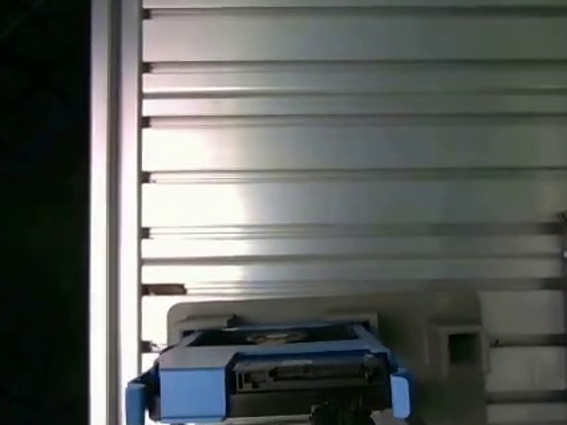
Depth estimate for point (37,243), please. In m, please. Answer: Approx. 1.204 m.
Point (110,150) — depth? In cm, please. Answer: Approx. 38.2 cm.
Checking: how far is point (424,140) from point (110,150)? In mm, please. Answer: Approx. 225 mm.
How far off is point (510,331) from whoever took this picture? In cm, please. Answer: Approx. 36.1 cm.
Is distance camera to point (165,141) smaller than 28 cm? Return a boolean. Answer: False
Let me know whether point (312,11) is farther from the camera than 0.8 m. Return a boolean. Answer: False
